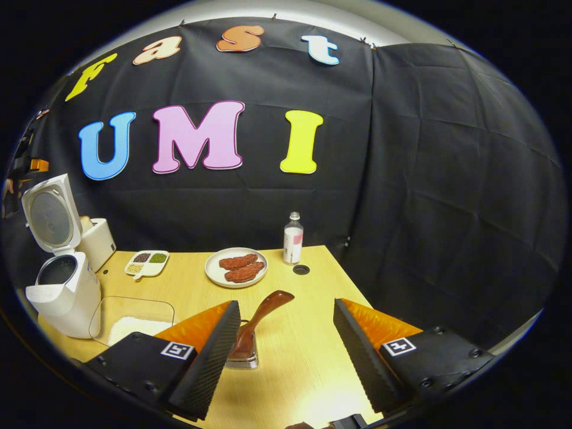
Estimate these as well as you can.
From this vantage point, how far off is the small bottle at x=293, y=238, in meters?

0.580 m

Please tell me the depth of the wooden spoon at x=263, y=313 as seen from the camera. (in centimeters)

26.1 cm

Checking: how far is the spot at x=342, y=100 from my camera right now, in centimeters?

72.7 cm

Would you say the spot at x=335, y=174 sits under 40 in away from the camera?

Yes

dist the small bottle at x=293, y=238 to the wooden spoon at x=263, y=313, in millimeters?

337 mm

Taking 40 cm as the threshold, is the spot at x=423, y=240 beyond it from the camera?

Yes

